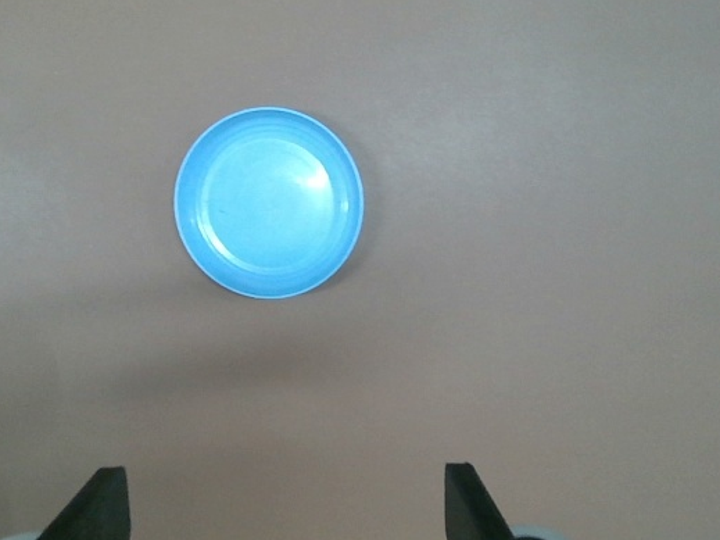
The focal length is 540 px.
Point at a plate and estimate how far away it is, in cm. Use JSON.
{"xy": [268, 192], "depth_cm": 57.1}
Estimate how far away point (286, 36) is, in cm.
55.6
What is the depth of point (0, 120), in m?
0.586
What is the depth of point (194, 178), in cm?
56.4
